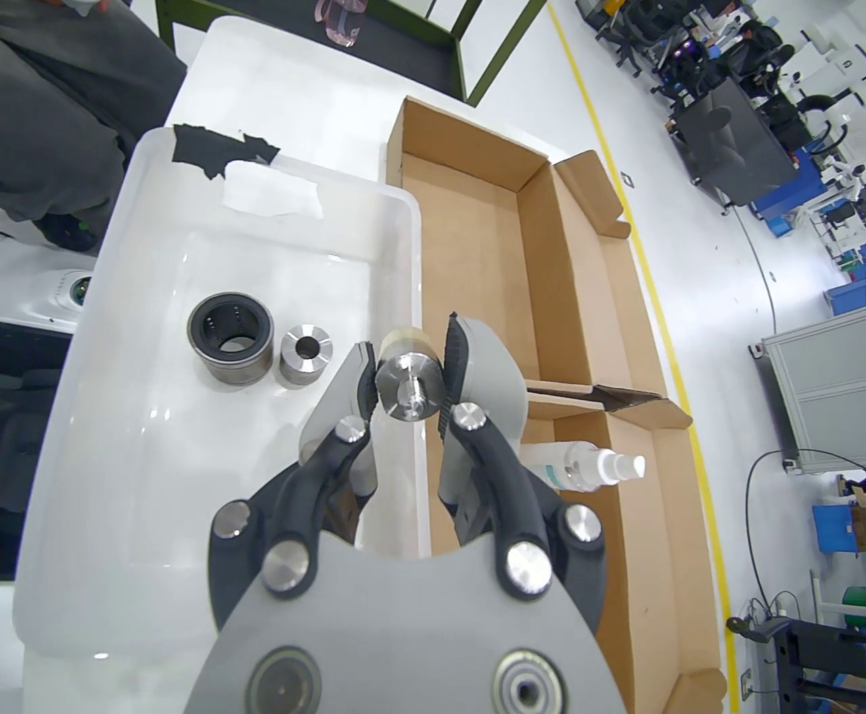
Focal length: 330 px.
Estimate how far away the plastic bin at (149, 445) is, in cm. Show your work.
Physical size ≈ 36.1 cm
Edges: (145, 652), (299, 162)
Apparent size = √((299 - 145)² + (652 - 162)²) = 514 px
Depth = focal length × physical size / apparent size = 330 × 36.1 / 514 = 23.2 cm
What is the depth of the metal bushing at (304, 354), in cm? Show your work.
Physical size ≈ 3.7 cm
Edges: (280, 354), (332, 354)
Apparent size = 332 - 280 = 52 px
Depth = focal length × physical size / apparent size = 330 × 3.7 / 52 = 23.5 cm
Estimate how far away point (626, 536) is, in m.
0.29
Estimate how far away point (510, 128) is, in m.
0.54
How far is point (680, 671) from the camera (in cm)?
35.4
